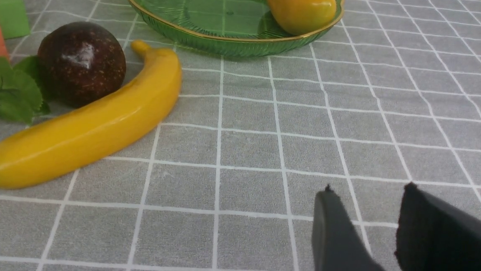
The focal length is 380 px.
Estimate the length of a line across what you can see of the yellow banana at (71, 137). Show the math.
Actual size: about 16.1 cm
Edge pixels: (5, 188), (178, 58)
Apparent size = sqrt((178 - 5)^2 + (188 - 58)^2) = 216 px
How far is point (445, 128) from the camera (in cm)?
33.3
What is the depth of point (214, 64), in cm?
37.3
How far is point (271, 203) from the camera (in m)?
0.258
